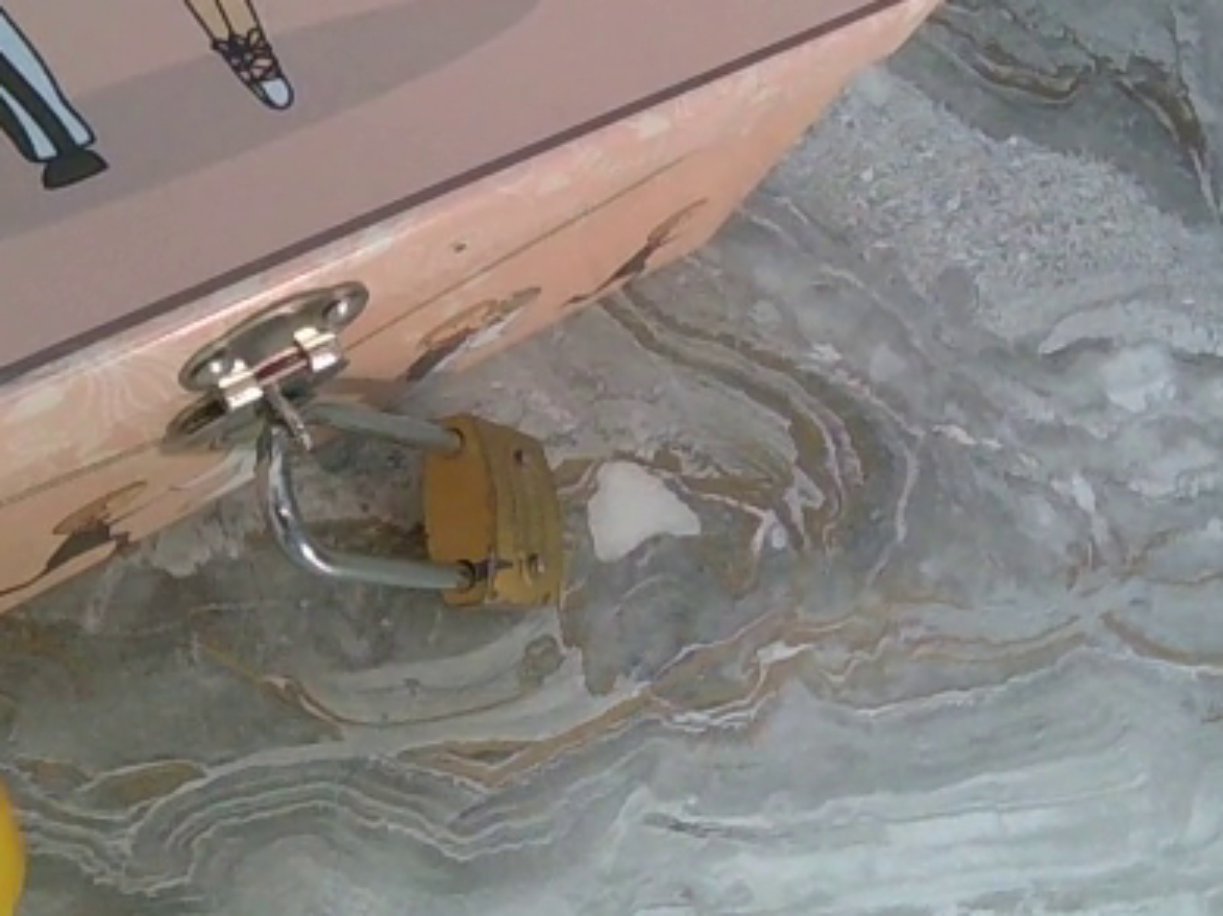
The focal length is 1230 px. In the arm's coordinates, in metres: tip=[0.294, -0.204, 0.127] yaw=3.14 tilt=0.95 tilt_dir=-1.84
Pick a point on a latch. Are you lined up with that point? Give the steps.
Latch: at (258, 376)
Where the gripper would land, going straight down: (371, 908)
Offset right in the image ≈ -0.030 m
Offset up in the image ≈ 0.052 m
Image right, in the arm's axes = (cos(yaw), sin(yaw)) = (cos(3.14), sin(3.14)) = (-1.000, 0.002)
Image up, in the arm's axes = (-sin(yaw), cos(yaw)) = (-0.002, -1.000)
Move = offset right × image right + offset up × image up = -0.030 × (-1.000, 0.002) + 0.052 × (-0.002, -1.000) = (0.030, -0.052) m
Goal = tip + move = (0.294, -0.204) + (0.030, -0.052) = (0.324, -0.256) m
Distance to move = √(0.030² + (-0.052)²) = 0.060 m
Lined up (within 0.02 m)? 0.060 ≥ 0.02, so no
